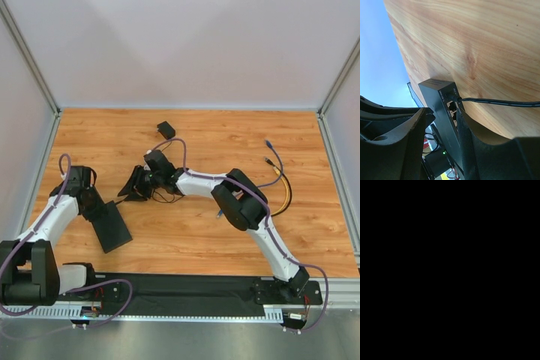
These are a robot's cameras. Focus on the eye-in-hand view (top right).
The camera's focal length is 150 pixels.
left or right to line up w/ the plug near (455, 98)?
right

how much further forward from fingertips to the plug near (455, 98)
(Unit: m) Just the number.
0.023

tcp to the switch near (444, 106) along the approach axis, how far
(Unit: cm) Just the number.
1.9

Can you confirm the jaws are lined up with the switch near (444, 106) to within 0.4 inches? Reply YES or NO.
NO

